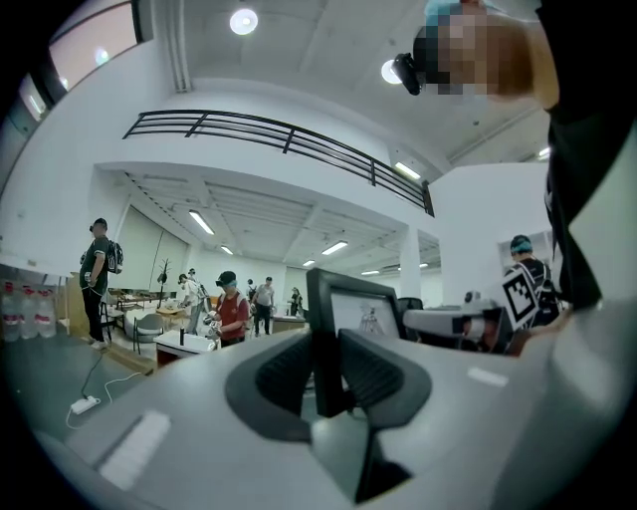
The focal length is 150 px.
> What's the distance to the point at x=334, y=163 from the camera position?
Estimated at 2.22 metres.
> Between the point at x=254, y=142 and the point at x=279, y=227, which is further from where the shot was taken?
The point at x=279, y=227.
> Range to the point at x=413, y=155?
Depth: 3.42 metres.
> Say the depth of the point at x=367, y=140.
Its depth is about 2.93 metres.
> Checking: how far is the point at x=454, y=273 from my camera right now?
I'd estimate 2.21 metres.
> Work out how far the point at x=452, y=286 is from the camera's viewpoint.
Depth: 2.21 metres.
